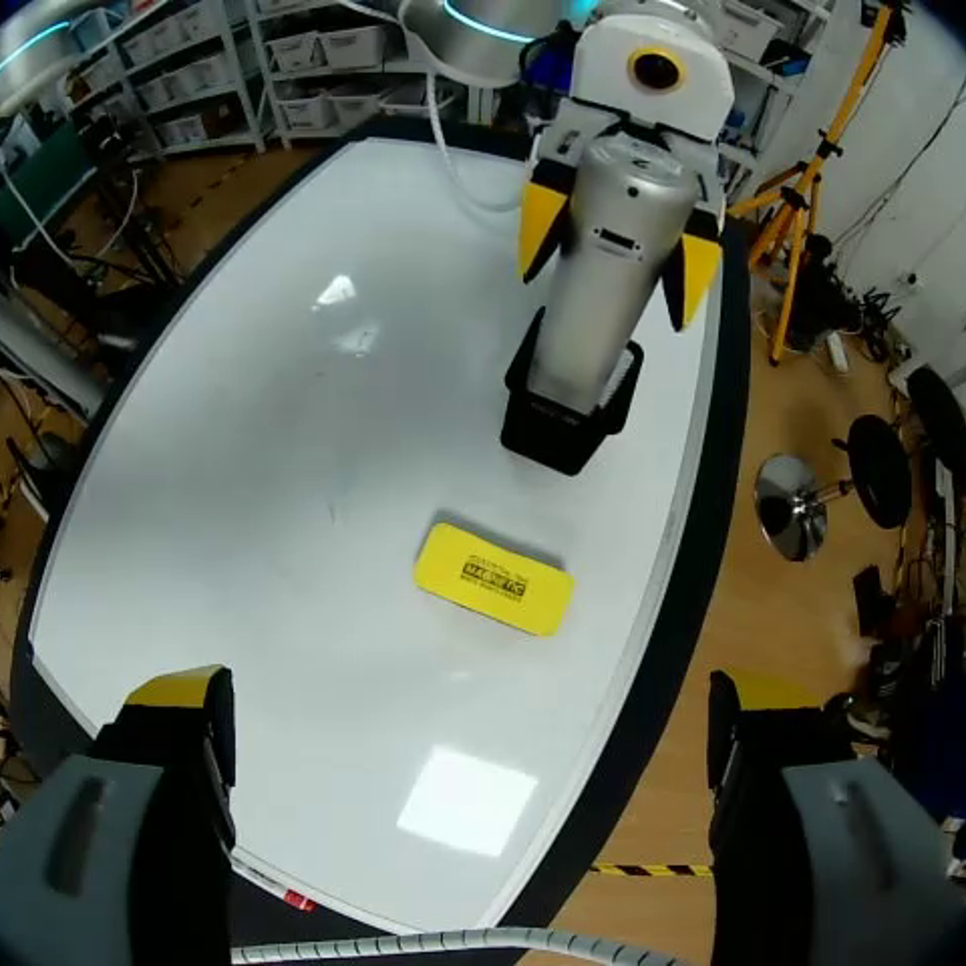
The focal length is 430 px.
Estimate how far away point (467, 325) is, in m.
0.382
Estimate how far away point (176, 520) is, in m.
0.321
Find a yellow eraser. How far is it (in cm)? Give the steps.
Pixel: (522, 592)
Edges: (423, 551), (564, 610)
Size in the image = √((564 - 423)² + (610 - 551)²) = 153 px
True size ≈ 10.8 cm
Depth = focal length · true size / size in the image = 430 · 10.8 / 153 = 30.4 cm
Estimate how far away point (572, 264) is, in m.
0.169
